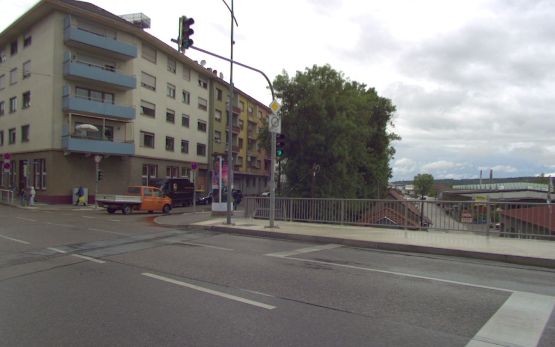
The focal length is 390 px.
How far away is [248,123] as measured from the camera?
213 feet

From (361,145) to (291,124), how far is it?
13492 millimetres

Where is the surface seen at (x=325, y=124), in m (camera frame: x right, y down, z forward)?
(3.82, -3.71, 30.90)

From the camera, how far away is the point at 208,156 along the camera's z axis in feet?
173

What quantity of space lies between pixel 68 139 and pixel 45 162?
3.16 m

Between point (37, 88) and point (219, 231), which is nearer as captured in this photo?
point (219, 231)

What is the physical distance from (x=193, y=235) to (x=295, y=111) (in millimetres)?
13892

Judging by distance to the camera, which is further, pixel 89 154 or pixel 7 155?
pixel 7 155

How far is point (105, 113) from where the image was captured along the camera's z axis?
33.9 metres

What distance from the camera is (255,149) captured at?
6843 cm

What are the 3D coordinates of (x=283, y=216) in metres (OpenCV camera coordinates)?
(0.16, 1.13, 10.51)

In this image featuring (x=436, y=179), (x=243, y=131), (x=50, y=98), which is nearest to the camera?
(x=436, y=179)

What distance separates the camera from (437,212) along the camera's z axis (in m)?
11.6

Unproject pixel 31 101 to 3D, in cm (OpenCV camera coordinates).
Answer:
(-2276, -641, 3581)

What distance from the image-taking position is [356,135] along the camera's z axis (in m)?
44.1

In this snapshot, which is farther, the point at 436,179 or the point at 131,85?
the point at 131,85

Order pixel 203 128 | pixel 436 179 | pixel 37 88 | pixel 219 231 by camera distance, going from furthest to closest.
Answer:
pixel 203 128 > pixel 37 88 > pixel 219 231 > pixel 436 179

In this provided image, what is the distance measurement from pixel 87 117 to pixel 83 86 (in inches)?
96.5

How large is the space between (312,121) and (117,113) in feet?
60.0

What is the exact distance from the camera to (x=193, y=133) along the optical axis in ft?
159

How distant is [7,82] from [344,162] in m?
35.9

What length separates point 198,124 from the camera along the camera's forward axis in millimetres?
49752

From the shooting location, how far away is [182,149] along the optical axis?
46.4 m
